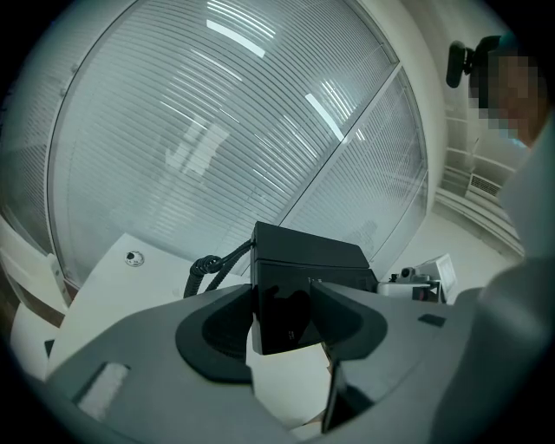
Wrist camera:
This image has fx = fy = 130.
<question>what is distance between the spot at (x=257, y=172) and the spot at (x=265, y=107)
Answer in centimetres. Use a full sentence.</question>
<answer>The segment joining the spot at (x=257, y=172) and the spot at (x=265, y=107) has a length of 21.9 cm.</answer>
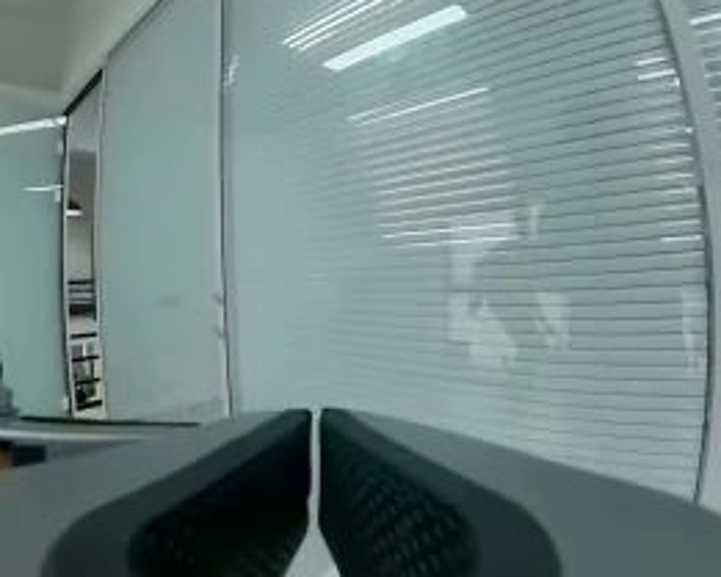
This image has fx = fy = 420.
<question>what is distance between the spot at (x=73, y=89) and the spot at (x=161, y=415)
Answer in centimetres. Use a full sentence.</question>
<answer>The segment joining the spot at (x=73, y=89) and the spot at (x=161, y=415) has a length of 216.1 cm.</answer>
